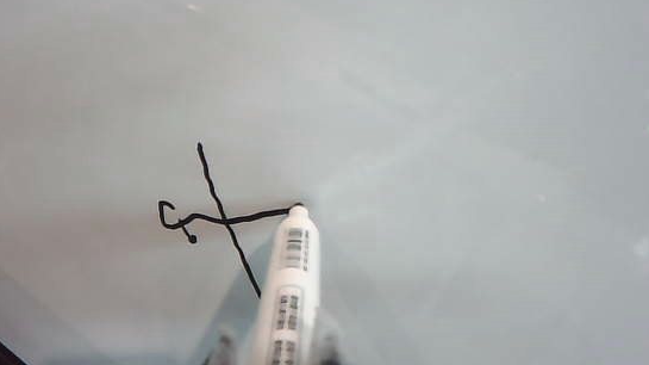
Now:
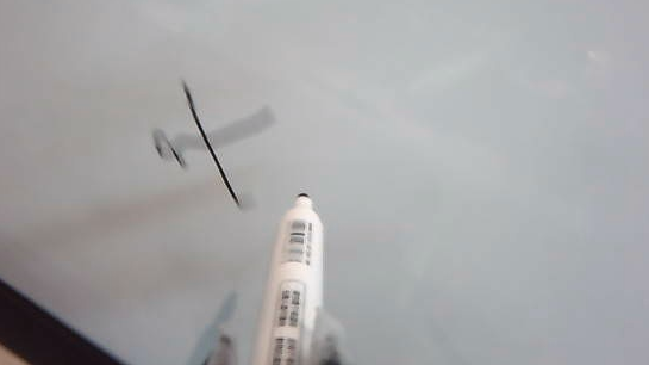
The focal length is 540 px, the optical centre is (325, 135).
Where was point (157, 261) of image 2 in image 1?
[157, 344]
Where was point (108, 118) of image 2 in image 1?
[99, 170]
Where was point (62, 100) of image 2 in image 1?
[43, 141]
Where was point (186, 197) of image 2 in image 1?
[195, 278]
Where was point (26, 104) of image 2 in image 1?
[0, 140]
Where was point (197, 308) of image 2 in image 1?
out of view
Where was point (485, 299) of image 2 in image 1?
out of view
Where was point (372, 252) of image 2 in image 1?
out of view
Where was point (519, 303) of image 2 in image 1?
out of view
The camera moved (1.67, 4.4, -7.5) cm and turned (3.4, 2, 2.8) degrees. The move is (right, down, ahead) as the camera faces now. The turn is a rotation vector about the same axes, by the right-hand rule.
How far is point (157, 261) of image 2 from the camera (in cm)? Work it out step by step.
Same point in image 1: (157, 344)
Lens distortion: small
Corrected for the turn = (157, 344) rotated by (-3.4, -2, -2.8) degrees = (143, 393)
Disparity in y = 393 - 261 = 132 px
Pixels from centre = 393 - 135 = 258 px
Depth = (focal length * move down - pixels from centre * move ahead) / disparity = (540 * 4.4 - 258 * (-7.5)) / 132 = (2376 - (-1935)) / 132 = 4311 / 132 = 32.7 cm
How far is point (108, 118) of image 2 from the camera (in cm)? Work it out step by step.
Same point in image 1: (99, 170)
Lens distortion: small
Corrected for the turn = (99, 170) rotated by (-3.4, -2, -2.8) degrees = (78, 215)
Disparity in y = 215 - 118 = 97 px
Pixels from centre = 215 - 135 = 80 px
Depth = (focal length * move down - pixels from centre * move ahead) / disparity = (540 * 4.4 - 80 * (-7.5)) / 97 = (2376 - (-600)) / 97 = 2976 / 97 = 30.7 cm
